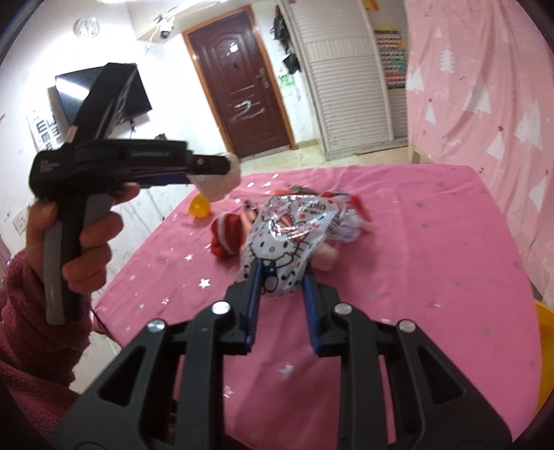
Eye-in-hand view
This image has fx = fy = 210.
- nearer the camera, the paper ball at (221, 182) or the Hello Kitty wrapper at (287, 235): the Hello Kitty wrapper
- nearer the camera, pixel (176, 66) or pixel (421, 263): pixel (421, 263)
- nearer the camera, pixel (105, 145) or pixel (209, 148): pixel (105, 145)
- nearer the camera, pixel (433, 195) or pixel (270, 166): pixel (433, 195)
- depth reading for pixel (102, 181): 12 cm
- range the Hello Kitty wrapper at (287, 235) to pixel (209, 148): 291 cm
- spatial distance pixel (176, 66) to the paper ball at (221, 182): 283 cm
